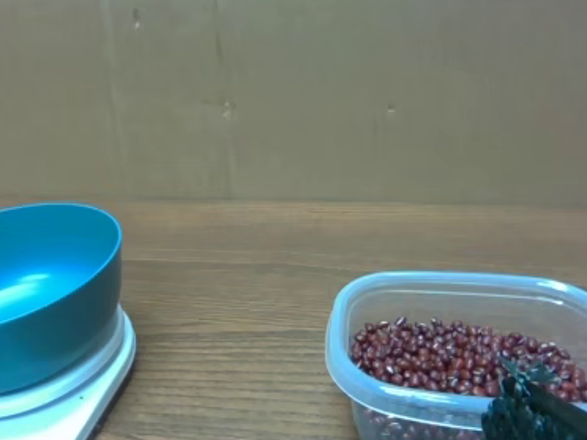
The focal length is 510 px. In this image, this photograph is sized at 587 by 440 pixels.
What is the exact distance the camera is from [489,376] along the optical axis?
0.302m

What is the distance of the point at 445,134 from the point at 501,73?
0.271 feet

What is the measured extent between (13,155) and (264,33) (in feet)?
1.278

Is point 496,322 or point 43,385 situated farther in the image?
point 496,322

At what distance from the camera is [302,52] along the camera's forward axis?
573 millimetres

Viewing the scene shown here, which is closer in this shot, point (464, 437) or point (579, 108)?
point (464, 437)

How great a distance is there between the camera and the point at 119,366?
34.7 cm

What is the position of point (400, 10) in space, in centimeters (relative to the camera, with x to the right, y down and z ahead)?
(11.0, -22.0, 54.3)

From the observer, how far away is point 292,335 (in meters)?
0.408

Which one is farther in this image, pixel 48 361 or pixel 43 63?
pixel 43 63

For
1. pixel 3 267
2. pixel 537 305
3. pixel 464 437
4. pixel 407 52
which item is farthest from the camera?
pixel 407 52

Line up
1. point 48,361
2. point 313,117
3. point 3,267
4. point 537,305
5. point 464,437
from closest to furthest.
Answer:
point 464,437 < point 48,361 < point 537,305 < point 3,267 < point 313,117

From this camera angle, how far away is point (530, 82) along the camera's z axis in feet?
1.823

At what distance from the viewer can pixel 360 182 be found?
0.625 meters

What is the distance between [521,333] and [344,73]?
1.130 ft

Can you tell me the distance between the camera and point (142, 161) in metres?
0.652

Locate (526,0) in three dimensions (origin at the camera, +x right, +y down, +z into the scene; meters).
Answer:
(0.229, -0.218, 0.525)

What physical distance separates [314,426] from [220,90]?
0.408 metres

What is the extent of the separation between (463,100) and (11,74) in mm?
553

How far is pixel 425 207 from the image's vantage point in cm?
61.7

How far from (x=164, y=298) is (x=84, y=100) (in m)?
0.320

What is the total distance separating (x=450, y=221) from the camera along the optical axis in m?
0.580

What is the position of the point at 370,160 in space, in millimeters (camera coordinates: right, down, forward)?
(88, -71, 612)
